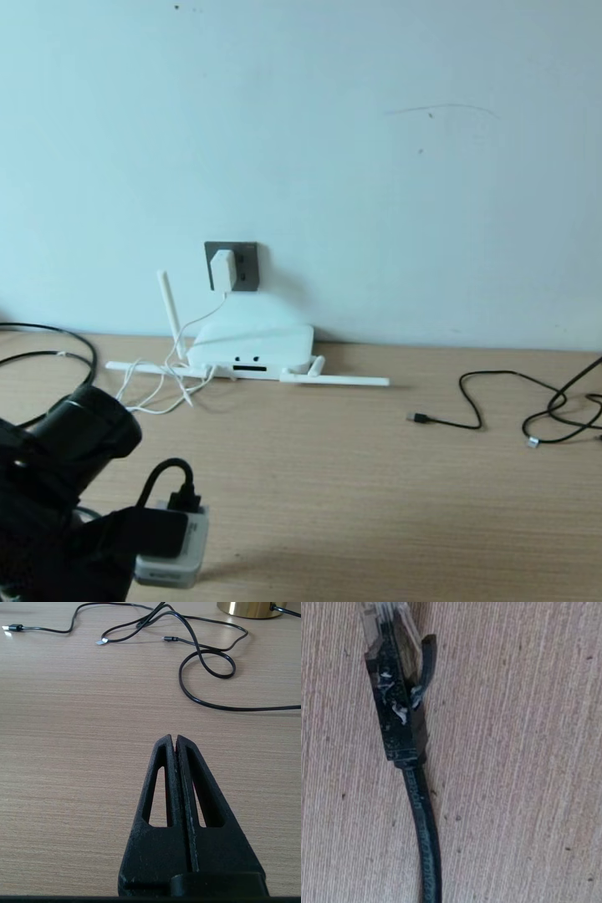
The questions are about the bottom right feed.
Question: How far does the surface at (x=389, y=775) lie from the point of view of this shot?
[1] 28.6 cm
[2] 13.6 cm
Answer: 2

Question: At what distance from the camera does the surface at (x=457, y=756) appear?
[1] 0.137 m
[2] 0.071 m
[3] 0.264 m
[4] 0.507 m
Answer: 1

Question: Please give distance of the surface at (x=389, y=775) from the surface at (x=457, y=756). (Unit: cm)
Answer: 1.8 cm

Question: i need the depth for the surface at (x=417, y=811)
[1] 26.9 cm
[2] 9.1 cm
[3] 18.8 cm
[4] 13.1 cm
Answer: 4

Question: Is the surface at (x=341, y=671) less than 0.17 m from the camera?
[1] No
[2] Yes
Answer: 2

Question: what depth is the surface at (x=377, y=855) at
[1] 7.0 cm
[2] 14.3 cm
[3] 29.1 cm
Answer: 2

